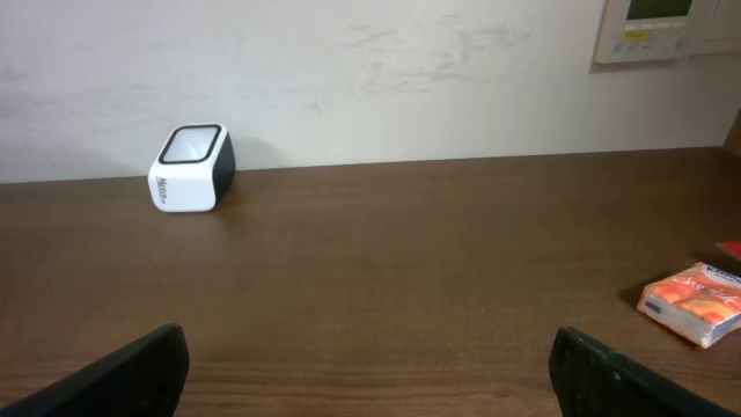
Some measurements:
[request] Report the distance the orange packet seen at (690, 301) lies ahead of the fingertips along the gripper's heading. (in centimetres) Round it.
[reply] 17 centimetres more.
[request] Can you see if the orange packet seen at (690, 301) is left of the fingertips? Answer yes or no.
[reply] No.
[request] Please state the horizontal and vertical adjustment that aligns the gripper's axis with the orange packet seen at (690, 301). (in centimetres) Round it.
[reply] It's 25 centimetres right and 12 centimetres down in the gripper's frame.
